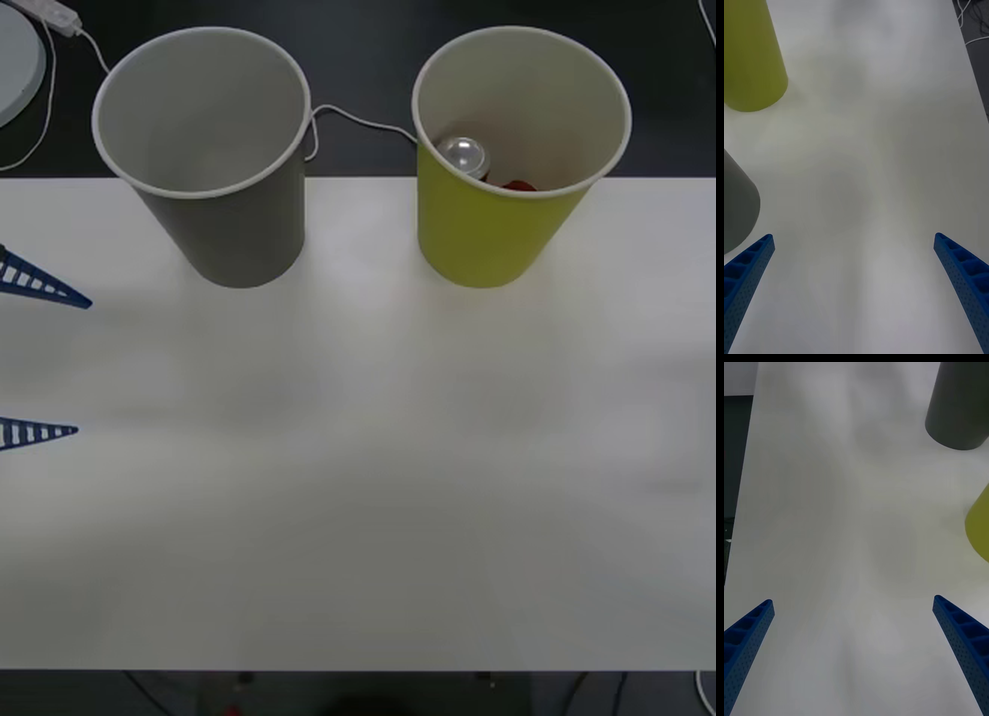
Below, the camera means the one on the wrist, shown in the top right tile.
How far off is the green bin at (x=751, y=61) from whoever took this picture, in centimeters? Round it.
39 centimeters

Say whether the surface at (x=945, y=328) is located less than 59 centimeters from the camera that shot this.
yes

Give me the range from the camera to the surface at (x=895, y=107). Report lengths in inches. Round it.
19 inches

